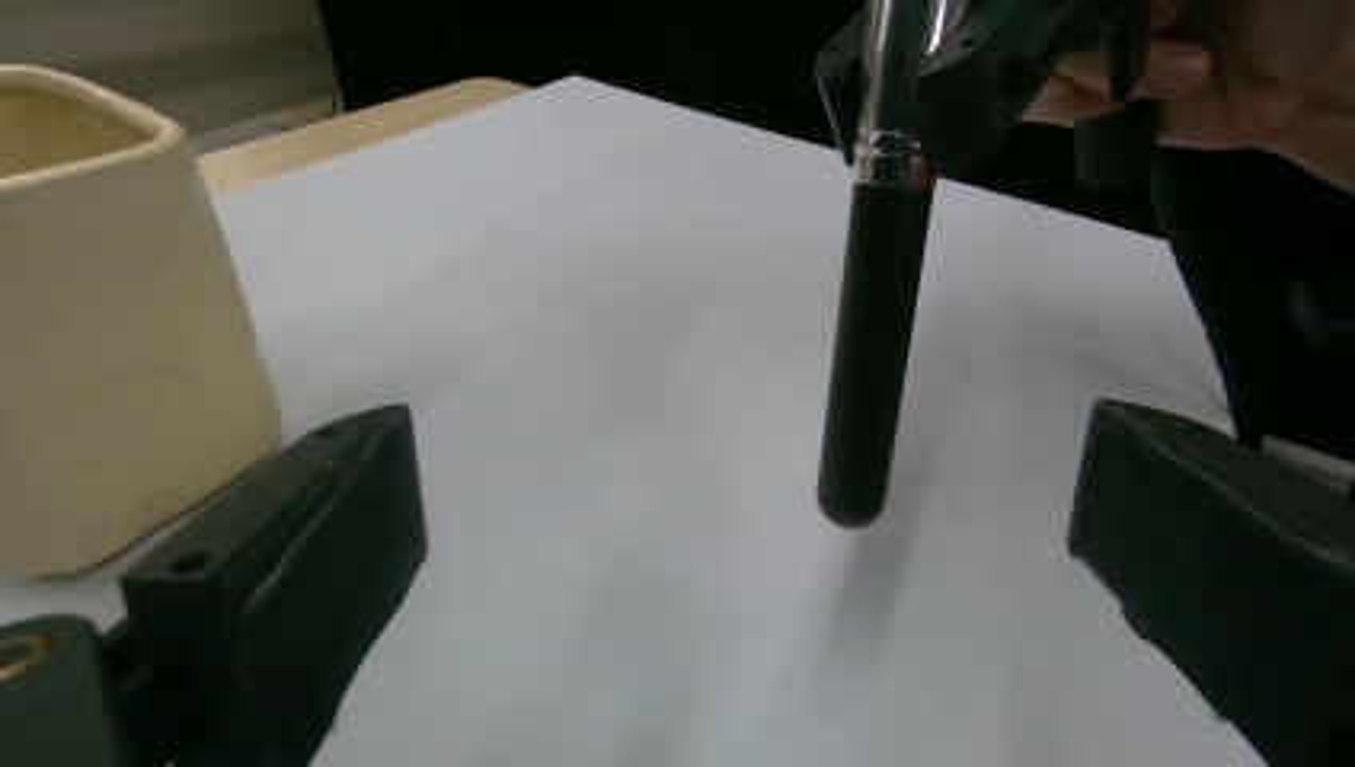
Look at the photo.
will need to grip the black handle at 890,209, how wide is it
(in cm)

1.5 cm

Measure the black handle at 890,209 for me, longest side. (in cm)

7.5 cm

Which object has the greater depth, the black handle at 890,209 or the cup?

The cup

